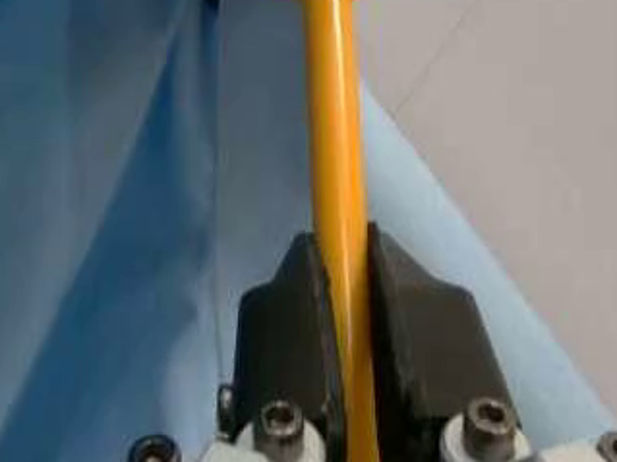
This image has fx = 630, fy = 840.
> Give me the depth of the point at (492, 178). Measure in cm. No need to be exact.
Roughly 56 cm from the viewpoint.
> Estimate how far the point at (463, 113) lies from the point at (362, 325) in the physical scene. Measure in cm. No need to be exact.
Best guess: 48 cm.
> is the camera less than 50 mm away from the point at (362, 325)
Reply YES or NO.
NO
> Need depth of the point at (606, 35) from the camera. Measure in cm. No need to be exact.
It's roughly 53 cm from the lens.
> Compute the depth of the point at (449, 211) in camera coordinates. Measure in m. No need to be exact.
0.53 m.
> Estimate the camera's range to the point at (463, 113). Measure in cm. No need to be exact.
The camera is 57 cm from the point at (463, 113).
